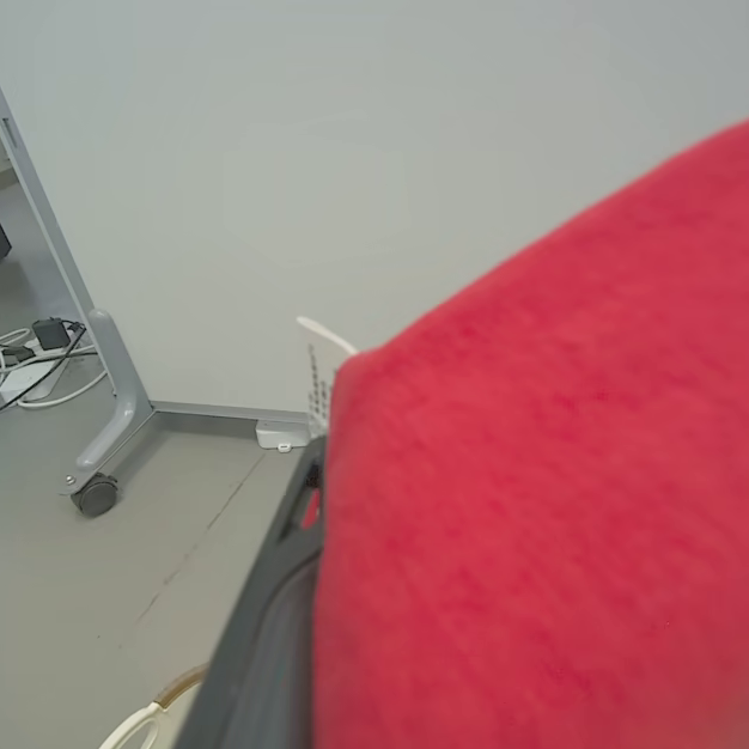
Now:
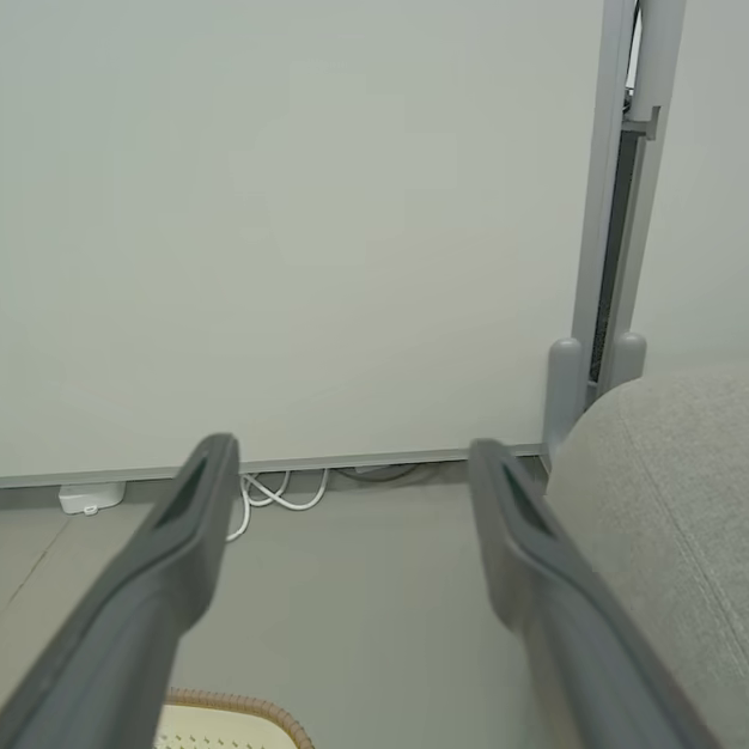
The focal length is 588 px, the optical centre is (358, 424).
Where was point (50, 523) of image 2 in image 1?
[246, 454]
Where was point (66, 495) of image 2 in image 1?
[262, 430]
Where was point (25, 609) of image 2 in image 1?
[221, 540]
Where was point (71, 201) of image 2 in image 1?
[303, 121]
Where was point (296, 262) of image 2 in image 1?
[551, 201]
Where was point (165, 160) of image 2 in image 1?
[414, 73]
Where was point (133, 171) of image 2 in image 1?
[376, 86]
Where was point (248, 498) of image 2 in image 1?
hidden
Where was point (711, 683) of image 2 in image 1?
out of view
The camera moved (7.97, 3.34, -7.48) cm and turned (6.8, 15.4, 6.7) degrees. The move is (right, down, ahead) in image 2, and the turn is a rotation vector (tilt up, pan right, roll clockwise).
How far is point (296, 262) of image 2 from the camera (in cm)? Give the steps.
Same point in image 1: (551, 201)
Lens distortion: small
Corrected for the turn = (551, 201) rotated by (-6.8, -15.4, -6.7) degrees = (362, 275)
Shift in x = 362 - 296 = 66 px
Pixels from centre = 362 - 358 = 4 px
Depth = (focal length × move right - pixels from centre × move ahead) / shift = (588 × 7.97 - 4 × (-7.48)) / 66 = (4686.36 - (-29.92)) / 66 = 4716.28 / 66 = 71.5 cm
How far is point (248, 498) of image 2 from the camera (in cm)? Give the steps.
Same point in image 1: hidden, so can't triangulate
Depth ≈ 91.9 cm
